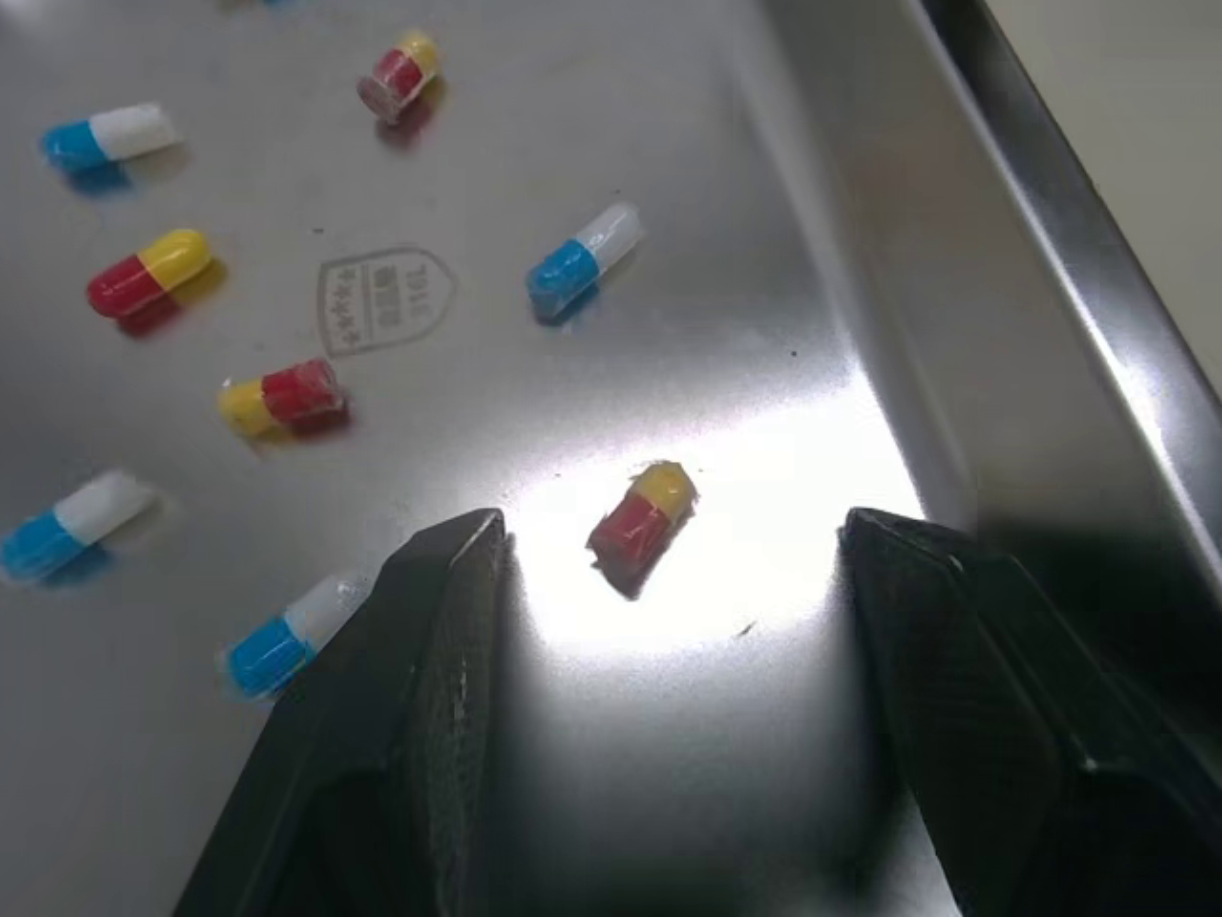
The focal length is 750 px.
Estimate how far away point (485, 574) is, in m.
0.10
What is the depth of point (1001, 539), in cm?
9.6
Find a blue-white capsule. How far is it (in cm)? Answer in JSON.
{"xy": [117, 134], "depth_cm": 13.0}
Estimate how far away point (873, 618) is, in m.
0.10
